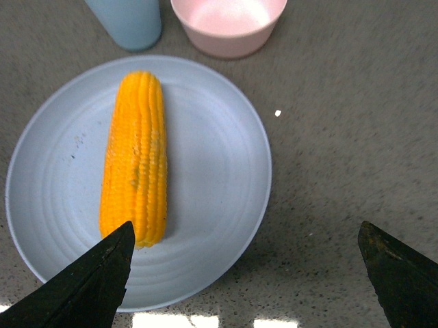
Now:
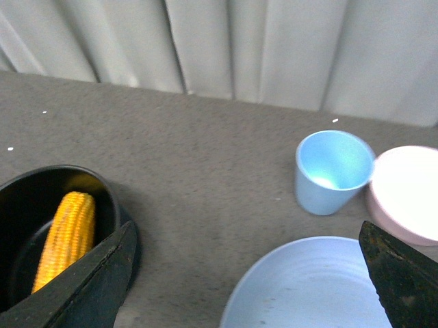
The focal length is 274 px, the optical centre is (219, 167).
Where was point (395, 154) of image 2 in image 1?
out of view
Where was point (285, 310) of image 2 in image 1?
[91, 141]
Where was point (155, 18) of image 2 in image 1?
out of view
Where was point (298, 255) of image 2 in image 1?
[97, 85]
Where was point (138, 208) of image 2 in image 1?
out of view
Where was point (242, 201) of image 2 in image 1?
[53, 52]
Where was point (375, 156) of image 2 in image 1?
out of view
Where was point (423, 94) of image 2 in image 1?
out of view
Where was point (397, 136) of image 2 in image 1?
out of view
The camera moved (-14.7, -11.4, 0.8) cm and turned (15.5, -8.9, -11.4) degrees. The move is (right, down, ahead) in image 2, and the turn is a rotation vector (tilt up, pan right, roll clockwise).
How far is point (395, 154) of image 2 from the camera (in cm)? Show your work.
Match in image 1: out of view, so can't triangulate
Depth ~ 32.4 cm
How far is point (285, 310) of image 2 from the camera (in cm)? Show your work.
Match in image 1: (91, 141)
Lens distortion: small
With the camera's turn undone = (91, 141) rotated by (-15.5, 8.9, 11.4) degrees = (140, 195)
Parallax in x = 140 - 285 = -145 px
Pixels from centre = 140 - 219 = -79 px
Depth = (focal length * move right - pixels from centre * move ahead) / parallax = (274 * (-14.7) - (-79) * 0.8) / (-145) = (-4027.8 - (-63.2)) / (-145) = -3964.6 / (-145) = 27.3 cm
